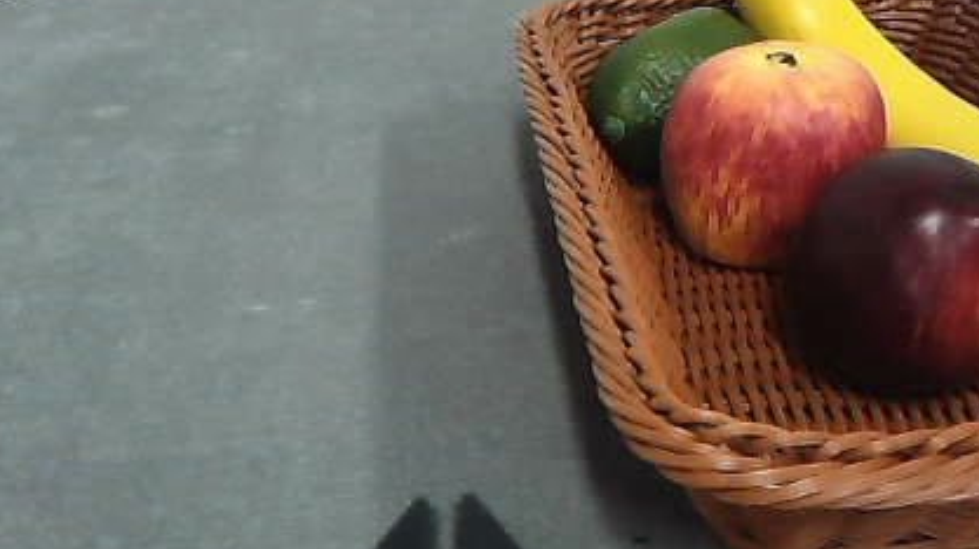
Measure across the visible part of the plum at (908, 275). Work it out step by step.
Actual size ≈ 6.6 cm
Opposite edges: (859, 387), (961, 158)
Size in the image = sqrt((961 - 859)^2 + (387 - 158)^2) = 251 px
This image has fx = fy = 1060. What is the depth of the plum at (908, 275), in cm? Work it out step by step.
Depth = focal length * actual size / size in the image = 1060 * 6.6 / 251 = 27.9 cm
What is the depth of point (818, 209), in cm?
29.9
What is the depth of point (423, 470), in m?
0.299
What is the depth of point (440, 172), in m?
0.453
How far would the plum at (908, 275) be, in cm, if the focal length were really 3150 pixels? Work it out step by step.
Depth = focal length * actual size / size in the image = 3150 * 6.6 / 251 = 82.8 cm
